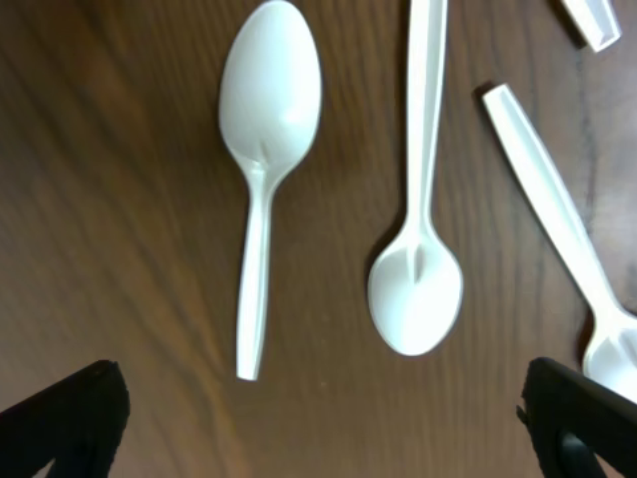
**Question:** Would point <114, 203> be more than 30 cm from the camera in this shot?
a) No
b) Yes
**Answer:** a

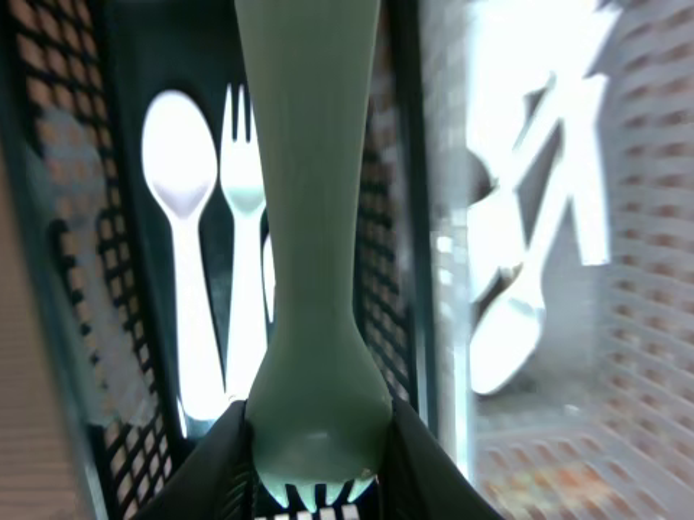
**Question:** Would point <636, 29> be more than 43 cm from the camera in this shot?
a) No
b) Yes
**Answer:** a

